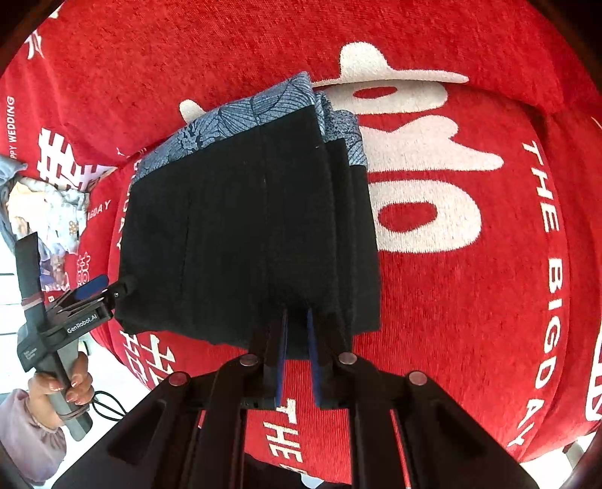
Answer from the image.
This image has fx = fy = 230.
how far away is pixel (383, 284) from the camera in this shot 5.9 inches
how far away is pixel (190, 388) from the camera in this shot 2.6 inches
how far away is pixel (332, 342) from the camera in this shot 3.5 inches
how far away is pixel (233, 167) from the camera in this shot 6.0 inches
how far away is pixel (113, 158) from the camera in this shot 13.4 inches
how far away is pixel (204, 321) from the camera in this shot 5.8 inches
